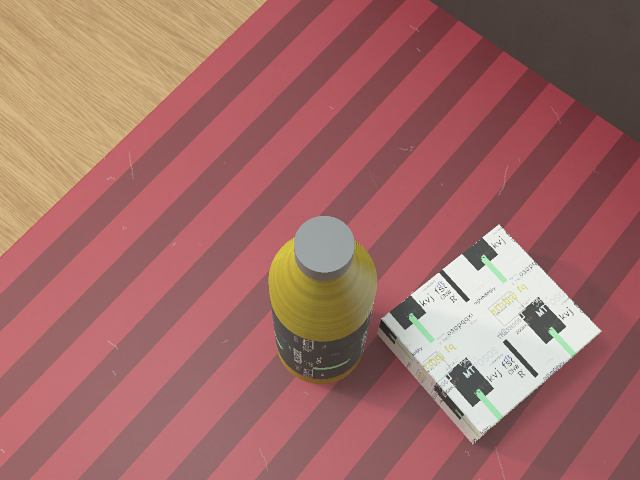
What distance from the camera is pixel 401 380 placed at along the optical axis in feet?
1.994

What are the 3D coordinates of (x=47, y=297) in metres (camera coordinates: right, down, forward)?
(-0.187, 0.039, 0.627)

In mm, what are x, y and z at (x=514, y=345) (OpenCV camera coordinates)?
(123, 67, 578)

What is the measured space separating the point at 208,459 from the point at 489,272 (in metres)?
0.219

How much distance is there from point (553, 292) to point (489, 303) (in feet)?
0.140

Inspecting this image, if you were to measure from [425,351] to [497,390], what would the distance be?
0.050 m

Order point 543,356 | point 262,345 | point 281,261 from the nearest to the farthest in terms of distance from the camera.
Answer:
point 281,261 → point 543,356 → point 262,345

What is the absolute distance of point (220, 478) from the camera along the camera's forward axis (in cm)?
58.3

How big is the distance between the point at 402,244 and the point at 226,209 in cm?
12.8

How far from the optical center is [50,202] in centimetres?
154.6

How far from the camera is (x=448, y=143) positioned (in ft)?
2.209

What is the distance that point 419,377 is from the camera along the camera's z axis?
1.961ft

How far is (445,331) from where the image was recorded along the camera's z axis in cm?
58.1

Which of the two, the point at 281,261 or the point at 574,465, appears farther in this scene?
the point at 574,465

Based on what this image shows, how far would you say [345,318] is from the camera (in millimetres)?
486

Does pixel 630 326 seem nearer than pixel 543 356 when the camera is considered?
No

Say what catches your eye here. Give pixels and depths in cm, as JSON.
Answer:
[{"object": "box", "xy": [486, 332], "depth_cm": 58.1}]

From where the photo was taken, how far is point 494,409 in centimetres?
56.3
